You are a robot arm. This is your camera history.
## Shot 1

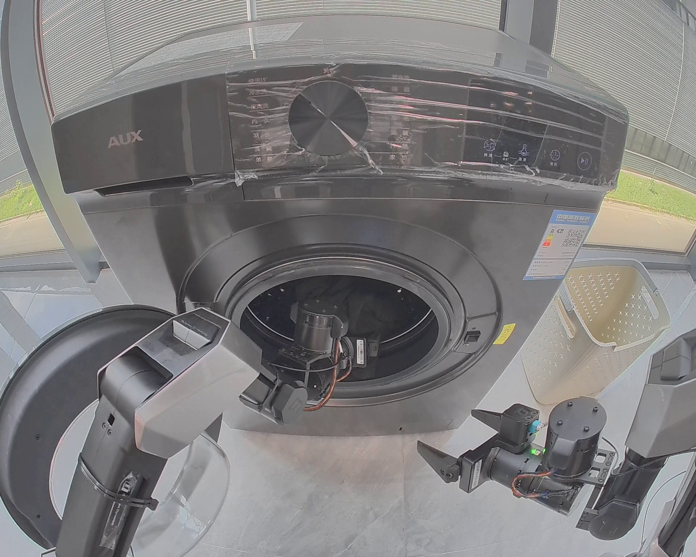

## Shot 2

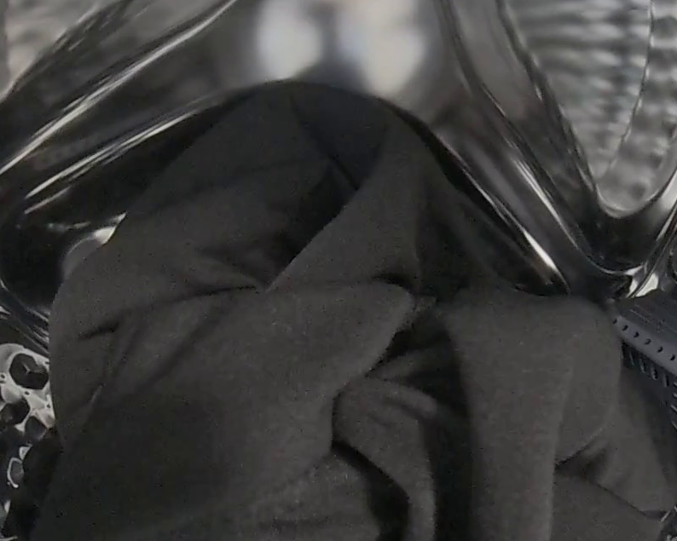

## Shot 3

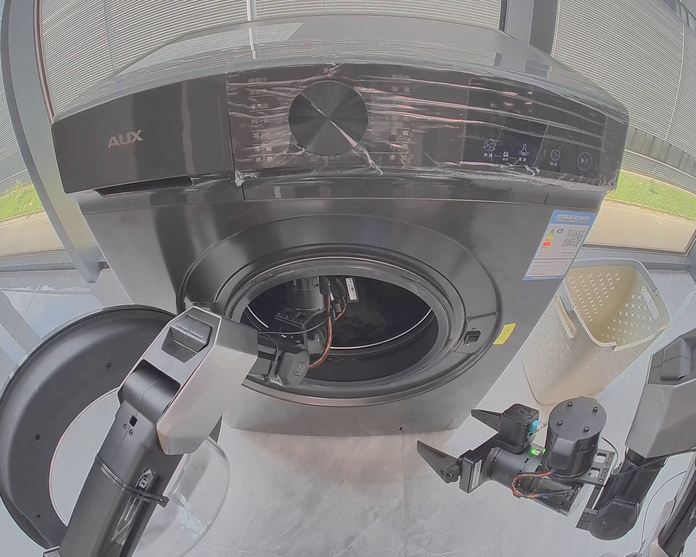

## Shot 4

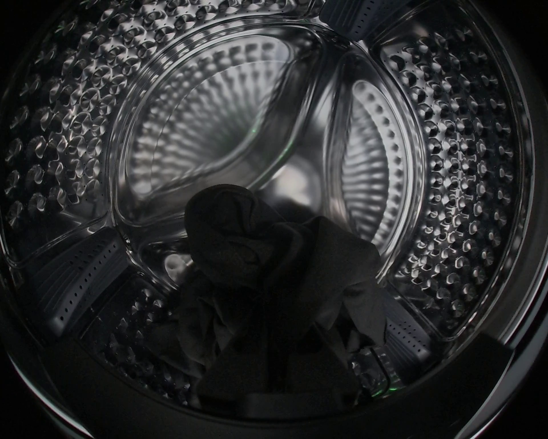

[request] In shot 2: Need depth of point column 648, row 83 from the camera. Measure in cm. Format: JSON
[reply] {"value_cm": 23.0}
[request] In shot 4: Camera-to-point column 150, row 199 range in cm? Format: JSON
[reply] {"value_cm": 16.0}
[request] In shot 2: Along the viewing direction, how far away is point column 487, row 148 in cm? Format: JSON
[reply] {"value_cm": 23.8}
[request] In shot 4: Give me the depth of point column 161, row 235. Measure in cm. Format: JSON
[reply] {"value_cm": 17.2}
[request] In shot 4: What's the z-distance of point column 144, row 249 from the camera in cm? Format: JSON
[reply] {"value_cm": 17.5}
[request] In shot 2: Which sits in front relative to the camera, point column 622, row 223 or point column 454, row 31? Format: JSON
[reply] {"value": "point column 454, row 31"}
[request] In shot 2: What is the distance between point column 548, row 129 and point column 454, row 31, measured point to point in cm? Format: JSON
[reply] {"value_cm": 8.1}
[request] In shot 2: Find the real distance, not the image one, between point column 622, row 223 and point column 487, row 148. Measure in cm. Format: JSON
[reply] {"value_cm": 11.6}
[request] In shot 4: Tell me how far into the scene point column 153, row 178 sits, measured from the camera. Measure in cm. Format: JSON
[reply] {"value_cm": 15.2}
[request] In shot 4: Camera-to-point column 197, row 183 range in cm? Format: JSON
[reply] {"value_cm": 15.3}
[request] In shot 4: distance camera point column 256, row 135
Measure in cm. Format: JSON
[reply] {"value_cm": 14.3}
